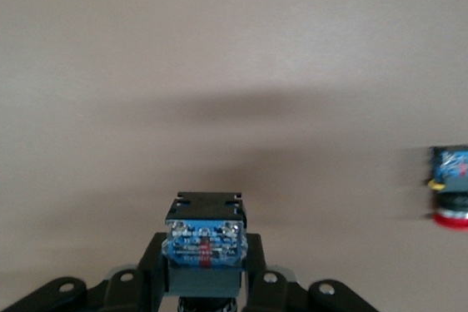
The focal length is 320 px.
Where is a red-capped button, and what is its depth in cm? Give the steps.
Location: (454, 184)
Edge pixels: (450, 227), (460, 144)
Size in pixels = √((460 - 450)² + (227 - 144)²) = 84 px
Real size ≈ 8.0 cm
Distance = focal length · real size / size in pixels = 320 · 8.0 / 84 = 30.5 cm
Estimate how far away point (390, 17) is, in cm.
30.2
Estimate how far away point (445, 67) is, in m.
0.30
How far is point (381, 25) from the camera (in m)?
0.30
